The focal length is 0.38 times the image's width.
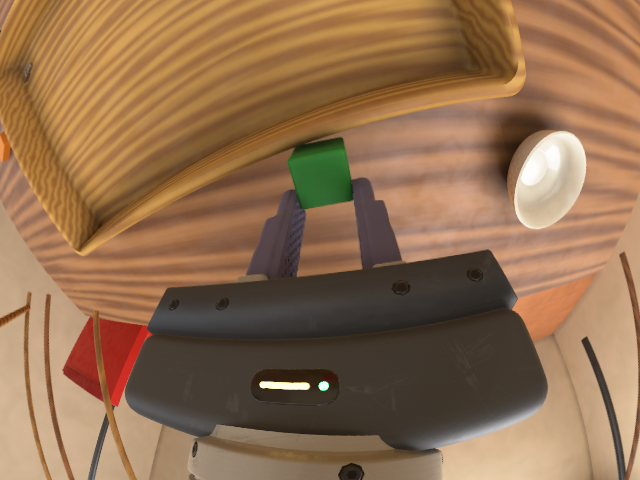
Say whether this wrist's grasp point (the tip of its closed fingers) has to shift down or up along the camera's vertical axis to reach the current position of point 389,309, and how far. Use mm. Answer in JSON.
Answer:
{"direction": "down", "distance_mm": 43}

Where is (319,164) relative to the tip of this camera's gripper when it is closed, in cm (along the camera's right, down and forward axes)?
(-0.5, -1.4, -2.4)

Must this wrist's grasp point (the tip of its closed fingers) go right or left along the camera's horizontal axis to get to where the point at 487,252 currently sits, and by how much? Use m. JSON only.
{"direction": "right", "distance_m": 0.043}

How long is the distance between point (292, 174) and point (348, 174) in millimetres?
30

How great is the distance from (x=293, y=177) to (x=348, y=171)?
3.0 centimetres

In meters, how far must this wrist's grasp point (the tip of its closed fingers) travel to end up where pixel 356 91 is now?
0.09

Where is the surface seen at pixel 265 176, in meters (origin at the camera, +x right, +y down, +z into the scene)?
(-0.053, -0.062, 0.230)

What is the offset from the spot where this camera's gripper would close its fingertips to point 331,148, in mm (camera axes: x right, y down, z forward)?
(1, -23, -25)

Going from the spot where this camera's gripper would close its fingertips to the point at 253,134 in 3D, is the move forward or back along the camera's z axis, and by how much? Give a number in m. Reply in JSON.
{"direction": "forward", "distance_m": 0.029}

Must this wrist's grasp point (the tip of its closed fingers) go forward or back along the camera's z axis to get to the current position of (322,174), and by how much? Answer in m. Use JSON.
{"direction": "back", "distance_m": 0.021}

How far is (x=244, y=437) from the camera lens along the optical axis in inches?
1.30

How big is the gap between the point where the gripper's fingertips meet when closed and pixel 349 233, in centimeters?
12.3

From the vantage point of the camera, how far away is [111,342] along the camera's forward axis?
2.169ft

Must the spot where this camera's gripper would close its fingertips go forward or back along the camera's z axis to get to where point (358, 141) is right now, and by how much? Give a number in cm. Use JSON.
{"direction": "forward", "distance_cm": 5.3}

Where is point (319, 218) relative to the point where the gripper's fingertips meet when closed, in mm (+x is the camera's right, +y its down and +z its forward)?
(-6, 4, 108)

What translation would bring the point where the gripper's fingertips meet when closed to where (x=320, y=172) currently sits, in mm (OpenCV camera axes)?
(-5, -10, -21)

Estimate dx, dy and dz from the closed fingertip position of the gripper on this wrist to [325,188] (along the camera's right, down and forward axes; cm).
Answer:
(-0.2, -0.2, -1.6)

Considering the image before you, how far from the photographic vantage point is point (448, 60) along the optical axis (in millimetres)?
139

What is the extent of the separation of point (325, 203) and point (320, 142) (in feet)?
0.13

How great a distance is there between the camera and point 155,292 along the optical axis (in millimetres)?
378
